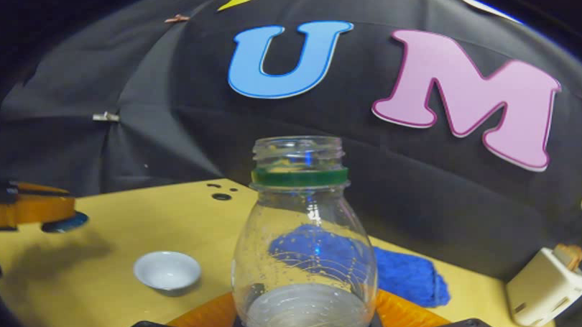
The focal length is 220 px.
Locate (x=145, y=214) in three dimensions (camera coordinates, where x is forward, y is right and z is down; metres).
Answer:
(0.390, -0.330, 0.102)

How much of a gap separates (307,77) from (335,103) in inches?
3.91

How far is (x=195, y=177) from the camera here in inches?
28.24

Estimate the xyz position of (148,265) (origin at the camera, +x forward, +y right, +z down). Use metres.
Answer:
(0.212, -0.200, 0.137)

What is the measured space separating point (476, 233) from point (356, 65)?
498mm

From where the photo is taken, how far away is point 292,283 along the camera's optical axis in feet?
0.232

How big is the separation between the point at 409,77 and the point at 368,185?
0.298 m

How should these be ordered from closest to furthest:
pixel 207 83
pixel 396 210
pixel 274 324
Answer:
pixel 274 324 < pixel 396 210 < pixel 207 83

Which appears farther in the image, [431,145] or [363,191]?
[363,191]

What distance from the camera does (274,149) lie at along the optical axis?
0.084m

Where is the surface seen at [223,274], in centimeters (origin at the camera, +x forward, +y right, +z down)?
(27.5, -10.6, 18.1)

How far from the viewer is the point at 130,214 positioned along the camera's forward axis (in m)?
0.368

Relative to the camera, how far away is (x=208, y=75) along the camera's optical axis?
560 mm

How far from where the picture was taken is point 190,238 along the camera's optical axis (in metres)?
0.351

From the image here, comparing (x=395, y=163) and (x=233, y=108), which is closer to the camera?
(x=395, y=163)

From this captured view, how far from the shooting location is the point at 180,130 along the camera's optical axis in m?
0.659

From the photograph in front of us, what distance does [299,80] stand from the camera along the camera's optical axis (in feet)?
1.585

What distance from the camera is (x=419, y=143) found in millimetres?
382

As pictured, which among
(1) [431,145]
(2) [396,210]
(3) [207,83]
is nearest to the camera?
(1) [431,145]

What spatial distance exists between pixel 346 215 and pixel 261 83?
53.5cm

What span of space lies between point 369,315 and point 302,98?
0.496m

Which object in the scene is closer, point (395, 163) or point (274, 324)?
point (274, 324)

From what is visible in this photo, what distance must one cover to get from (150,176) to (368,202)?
2.243ft
